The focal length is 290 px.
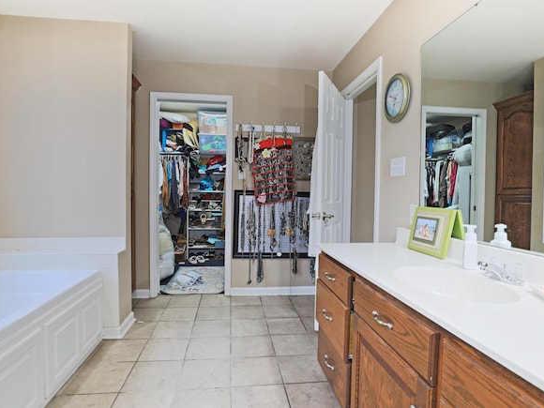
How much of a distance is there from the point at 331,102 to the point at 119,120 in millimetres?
1816

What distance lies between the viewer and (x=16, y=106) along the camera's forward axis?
2.27 m

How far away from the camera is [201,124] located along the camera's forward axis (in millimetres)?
4307

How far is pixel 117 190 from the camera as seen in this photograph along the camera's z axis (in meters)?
2.38

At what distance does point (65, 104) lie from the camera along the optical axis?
2.32 metres

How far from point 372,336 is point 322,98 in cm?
186

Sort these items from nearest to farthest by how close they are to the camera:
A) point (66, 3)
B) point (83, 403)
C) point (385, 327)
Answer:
point (385, 327) → point (83, 403) → point (66, 3)

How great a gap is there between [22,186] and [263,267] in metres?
2.34

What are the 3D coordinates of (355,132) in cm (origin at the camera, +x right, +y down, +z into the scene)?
(87, -74, 302)

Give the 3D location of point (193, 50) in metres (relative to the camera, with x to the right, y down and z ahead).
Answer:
(-0.78, -1.53, 2.84)

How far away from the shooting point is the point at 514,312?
2.67 ft

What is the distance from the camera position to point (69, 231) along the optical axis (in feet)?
7.72

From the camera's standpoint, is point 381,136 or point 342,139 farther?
point 342,139

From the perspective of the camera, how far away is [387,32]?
2103 millimetres

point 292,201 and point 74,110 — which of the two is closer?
point 74,110

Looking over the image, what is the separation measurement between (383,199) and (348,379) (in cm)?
129

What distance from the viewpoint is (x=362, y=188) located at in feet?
9.96

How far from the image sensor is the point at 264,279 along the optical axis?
332 centimetres

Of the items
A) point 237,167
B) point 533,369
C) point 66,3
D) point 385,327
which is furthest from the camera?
point 237,167

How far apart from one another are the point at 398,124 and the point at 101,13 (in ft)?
7.95

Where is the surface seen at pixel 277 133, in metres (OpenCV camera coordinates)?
(0.06, -0.79, 3.24)

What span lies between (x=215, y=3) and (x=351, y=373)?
2.50 m

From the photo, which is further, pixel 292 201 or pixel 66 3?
pixel 292 201
